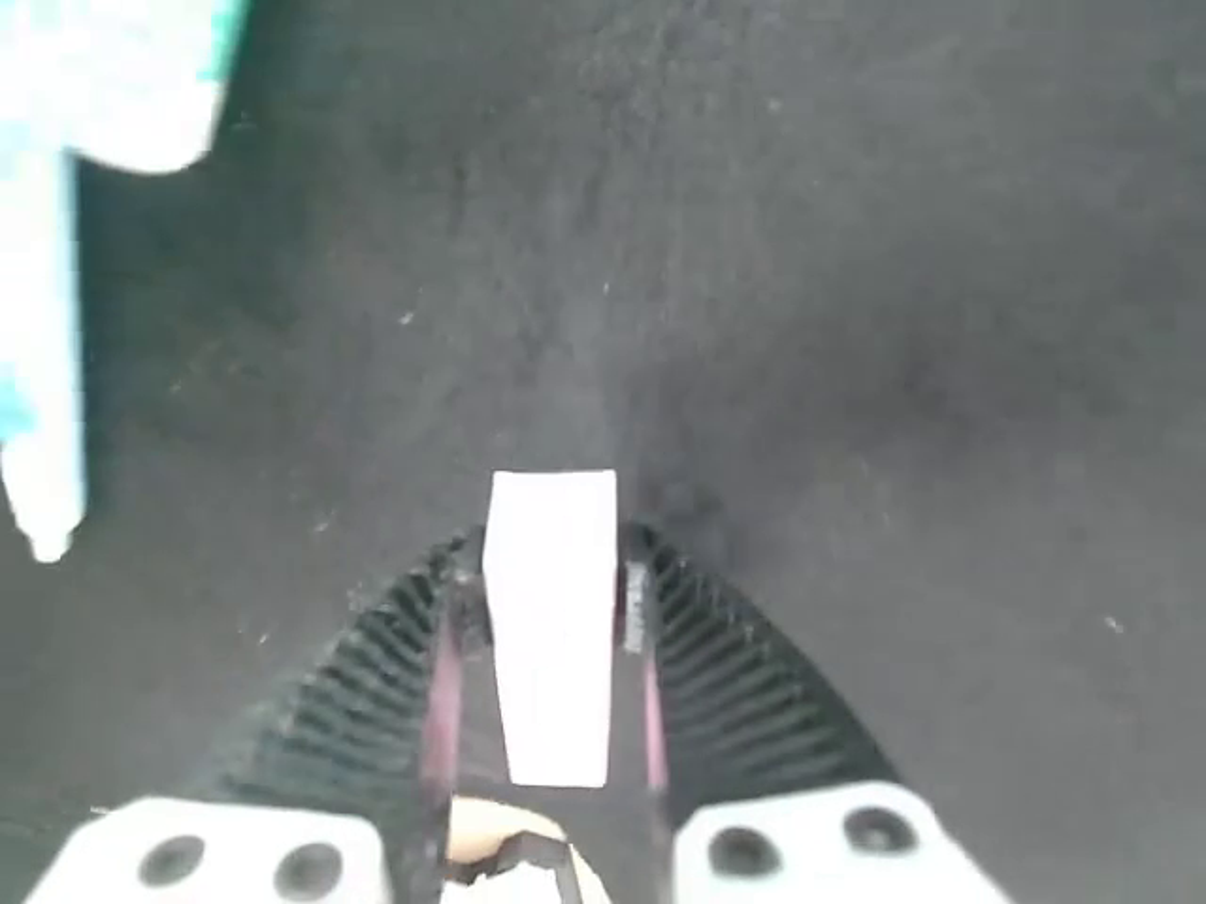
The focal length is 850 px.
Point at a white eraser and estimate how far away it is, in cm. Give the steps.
Position in the image: (551, 528)
Endpoints: (492, 629), (611, 629)
Size in the image = 611 - 492 = 119 px
Physical size ≈ 1.7 cm
Distance from the camera = focal length · physical size / size in the image = 850 · 1.7 / 119 = 12.1 cm
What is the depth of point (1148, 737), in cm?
18.2
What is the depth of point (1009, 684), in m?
0.177
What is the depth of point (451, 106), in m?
0.124
